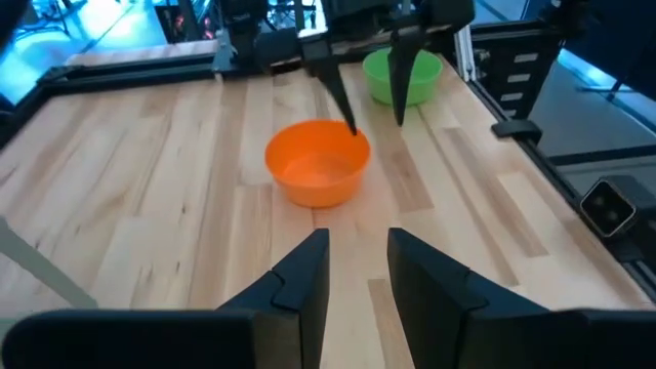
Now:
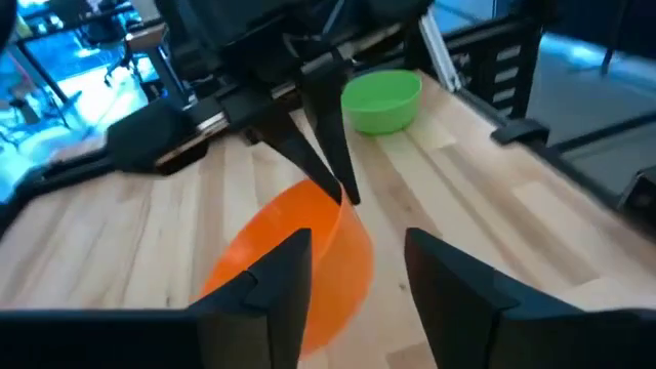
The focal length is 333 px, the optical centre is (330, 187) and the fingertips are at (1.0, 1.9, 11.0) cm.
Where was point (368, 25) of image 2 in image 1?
[428, 20]
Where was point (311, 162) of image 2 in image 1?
[346, 107]
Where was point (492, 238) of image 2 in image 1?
[472, 212]
